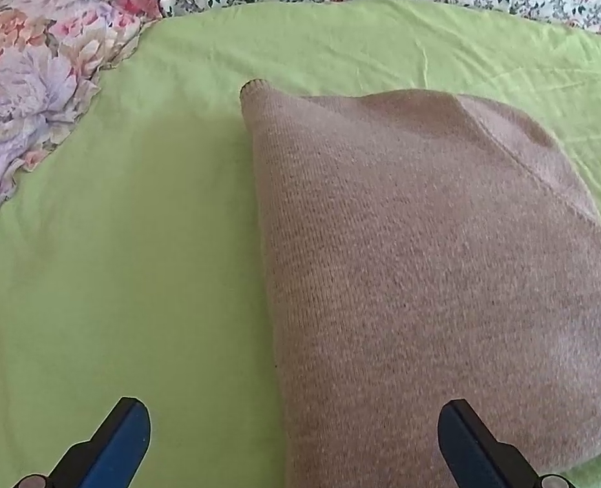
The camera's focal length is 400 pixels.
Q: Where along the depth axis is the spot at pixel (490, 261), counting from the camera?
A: 18.3 cm or so.
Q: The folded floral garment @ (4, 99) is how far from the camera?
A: Somewhere near 36.4 cm.
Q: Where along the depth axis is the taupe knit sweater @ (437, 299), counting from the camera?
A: Somewhere near 17.3 cm.
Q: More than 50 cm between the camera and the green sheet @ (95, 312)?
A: no
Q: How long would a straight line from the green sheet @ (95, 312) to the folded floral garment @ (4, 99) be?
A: approx 34.3 cm
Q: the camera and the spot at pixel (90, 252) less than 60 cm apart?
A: yes
